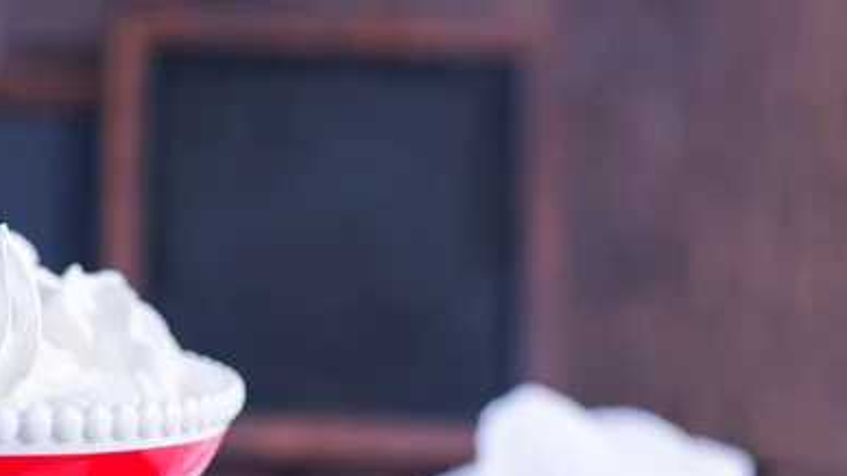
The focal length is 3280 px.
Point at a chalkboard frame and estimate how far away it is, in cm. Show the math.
Pixel: (341, 44)
Endpoints: (188, 9), (542, 381)
Span in pixels = √((542 - 188)² + (381 - 9)²) = 514 px
Physical span ≈ 19.6 cm
Depth = focal length × physical span / span in pixels = 3280 × 19.6 / 514 = 125.1 cm
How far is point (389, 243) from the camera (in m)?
1.268
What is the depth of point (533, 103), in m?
1.252
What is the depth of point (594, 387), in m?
1.297
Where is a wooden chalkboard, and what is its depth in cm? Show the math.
Pixel: (335, 204)
Endpoints: (112, 68), (544, 343)
Span in pixels = √((544 - 112)² + (343 - 68)²) = 512 px
Physical span ≈ 19.8 cm
Depth = focal length × physical span / span in pixels = 3280 × 19.8 / 512 = 126.8 cm
